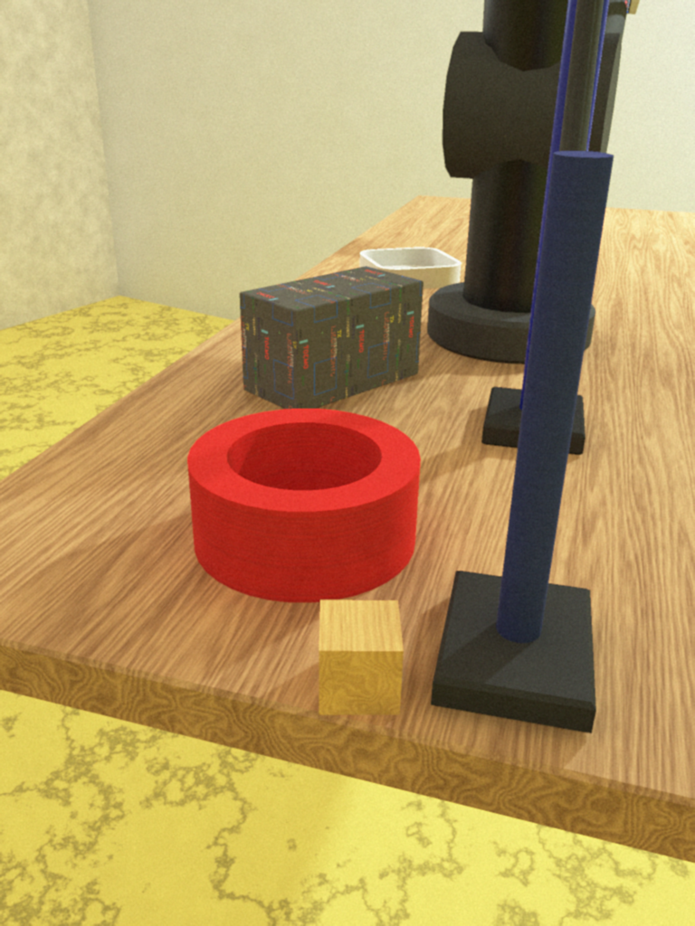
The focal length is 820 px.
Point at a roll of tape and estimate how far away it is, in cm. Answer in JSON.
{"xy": [300, 524], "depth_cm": 35.5}
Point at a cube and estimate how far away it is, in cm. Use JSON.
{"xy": [360, 657], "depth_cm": 29.9}
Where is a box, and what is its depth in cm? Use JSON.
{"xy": [329, 335], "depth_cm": 56.1}
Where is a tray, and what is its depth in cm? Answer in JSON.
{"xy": [415, 259], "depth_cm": 95.4}
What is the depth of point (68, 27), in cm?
354.1
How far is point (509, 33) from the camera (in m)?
0.58
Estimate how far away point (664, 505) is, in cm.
46.0
